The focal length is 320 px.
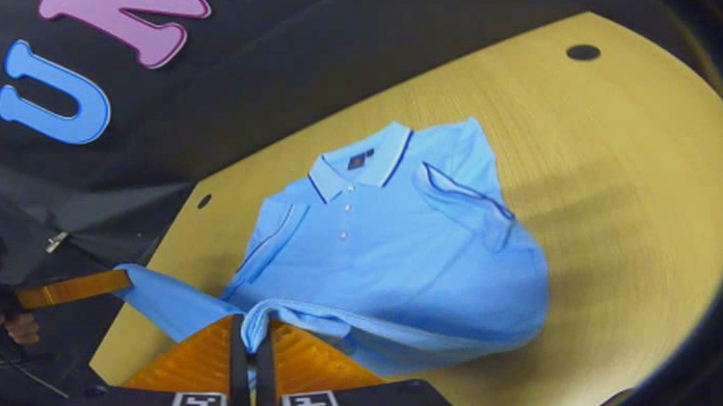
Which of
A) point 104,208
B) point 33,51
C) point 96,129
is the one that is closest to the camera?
point 33,51

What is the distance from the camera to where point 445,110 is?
1.441 feet

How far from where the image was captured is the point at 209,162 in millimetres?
671

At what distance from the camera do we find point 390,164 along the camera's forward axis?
1.366ft

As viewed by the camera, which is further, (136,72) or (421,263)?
(136,72)

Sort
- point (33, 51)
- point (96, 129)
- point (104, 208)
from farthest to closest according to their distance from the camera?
1. point (104, 208)
2. point (96, 129)
3. point (33, 51)

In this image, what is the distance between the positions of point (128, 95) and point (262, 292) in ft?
1.583

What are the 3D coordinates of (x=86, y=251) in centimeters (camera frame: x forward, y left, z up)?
(62.3, 75.4, -16.7)

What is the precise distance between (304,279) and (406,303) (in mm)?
140

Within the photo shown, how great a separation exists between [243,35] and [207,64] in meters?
0.093

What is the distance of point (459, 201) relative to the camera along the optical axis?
1.056 ft

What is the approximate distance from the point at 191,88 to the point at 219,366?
1.820 ft

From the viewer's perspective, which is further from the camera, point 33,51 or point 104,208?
point 104,208

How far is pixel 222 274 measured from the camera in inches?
18.09

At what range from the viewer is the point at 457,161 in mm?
361

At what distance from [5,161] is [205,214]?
60.0cm

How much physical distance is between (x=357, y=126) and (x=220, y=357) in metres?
0.501

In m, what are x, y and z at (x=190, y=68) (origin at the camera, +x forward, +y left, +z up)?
(0.435, 0.271, 0.271)

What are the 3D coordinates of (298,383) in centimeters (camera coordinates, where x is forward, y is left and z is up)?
(8.4, 1.4, -6.6)

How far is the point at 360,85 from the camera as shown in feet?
1.789

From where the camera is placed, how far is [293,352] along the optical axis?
10.5cm

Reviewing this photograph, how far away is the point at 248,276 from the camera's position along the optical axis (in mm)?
399
